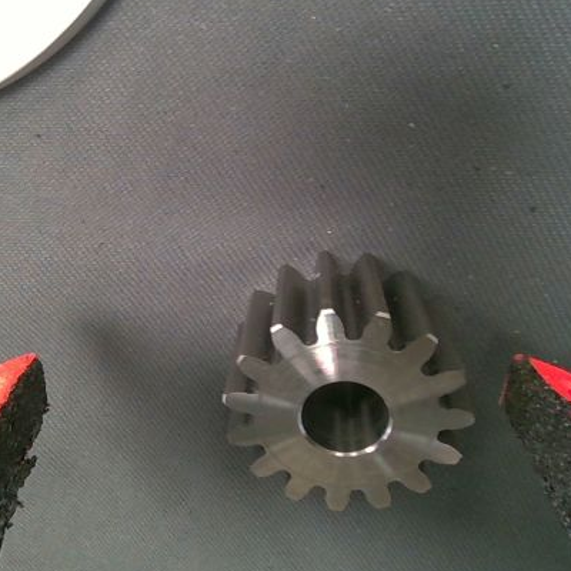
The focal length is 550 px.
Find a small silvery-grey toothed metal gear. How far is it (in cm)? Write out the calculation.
Location: (304, 404)
Edge pixels: (277, 284), (390, 482)
Span in pixels = sqrt((390 - 277)^2 + (482 - 284)^2) = 228 px
Physical span ≈ 4.0 cm
Distance from the camera = focal length * physical span / span in pixels = 550 * 4.0 / 228 = 9.6 cm
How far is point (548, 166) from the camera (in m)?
0.097
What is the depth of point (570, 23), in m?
0.089
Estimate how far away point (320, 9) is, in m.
0.092
